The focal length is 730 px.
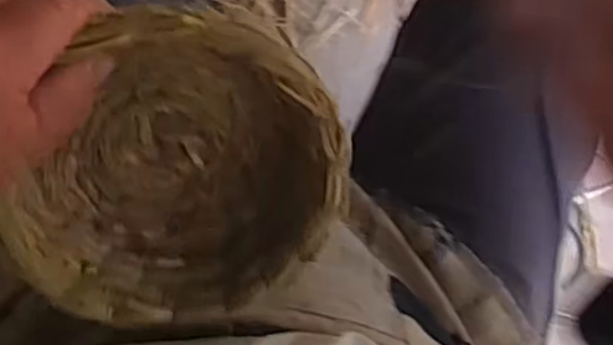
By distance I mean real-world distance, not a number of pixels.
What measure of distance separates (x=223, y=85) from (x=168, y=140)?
4.5 centimetres

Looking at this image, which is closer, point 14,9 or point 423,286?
point 14,9

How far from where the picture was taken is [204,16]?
12.13 inches

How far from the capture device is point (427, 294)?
0.503 meters

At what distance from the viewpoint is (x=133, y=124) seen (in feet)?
1.230

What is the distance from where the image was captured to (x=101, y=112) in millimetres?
363

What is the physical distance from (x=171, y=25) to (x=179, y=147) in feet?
0.324

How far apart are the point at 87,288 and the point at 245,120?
11.6 cm

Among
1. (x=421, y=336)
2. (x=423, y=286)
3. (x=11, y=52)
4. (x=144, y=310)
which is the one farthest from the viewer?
(x=423, y=286)

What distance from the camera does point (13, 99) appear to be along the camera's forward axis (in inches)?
10.84

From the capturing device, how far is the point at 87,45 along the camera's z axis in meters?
0.295

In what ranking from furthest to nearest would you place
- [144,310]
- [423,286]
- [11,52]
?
[423,286] → [144,310] → [11,52]

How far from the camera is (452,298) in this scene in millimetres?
509

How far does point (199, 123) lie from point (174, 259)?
0.076 meters

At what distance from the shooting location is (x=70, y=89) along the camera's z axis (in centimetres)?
29.4

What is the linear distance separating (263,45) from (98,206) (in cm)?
13.6

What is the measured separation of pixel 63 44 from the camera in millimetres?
286

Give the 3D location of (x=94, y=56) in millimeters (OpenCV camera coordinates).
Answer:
(-88, -48, 297)

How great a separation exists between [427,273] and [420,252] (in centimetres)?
1.6

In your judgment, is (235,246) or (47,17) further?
(235,246)

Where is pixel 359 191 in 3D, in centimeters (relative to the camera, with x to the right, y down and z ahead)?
(3.9, 1.4, 55.6)

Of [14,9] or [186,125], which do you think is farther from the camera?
[186,125]

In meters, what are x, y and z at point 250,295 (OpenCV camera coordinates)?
(-0.029, 0.063, 0.377)
